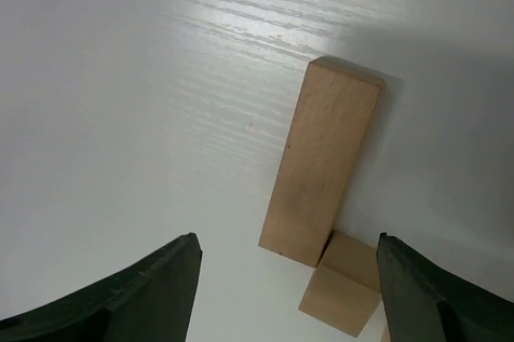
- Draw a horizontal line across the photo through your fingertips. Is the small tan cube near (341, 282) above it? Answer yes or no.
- no
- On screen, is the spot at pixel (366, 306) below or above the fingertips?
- below
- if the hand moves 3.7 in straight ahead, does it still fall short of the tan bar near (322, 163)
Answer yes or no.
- no
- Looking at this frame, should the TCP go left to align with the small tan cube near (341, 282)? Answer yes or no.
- no
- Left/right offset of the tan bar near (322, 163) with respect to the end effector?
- 14 mm right
